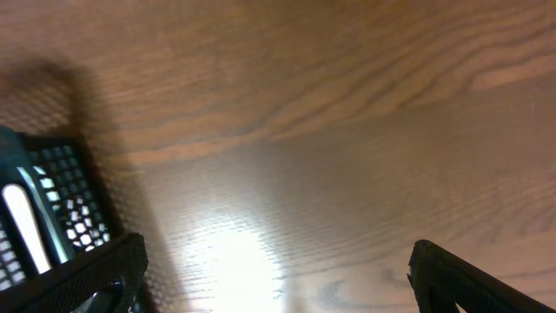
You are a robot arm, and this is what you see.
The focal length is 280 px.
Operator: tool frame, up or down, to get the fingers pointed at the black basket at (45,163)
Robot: down
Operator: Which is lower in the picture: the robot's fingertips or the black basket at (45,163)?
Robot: the robot's fingertips
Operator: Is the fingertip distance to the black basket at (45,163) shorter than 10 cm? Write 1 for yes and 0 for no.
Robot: 0
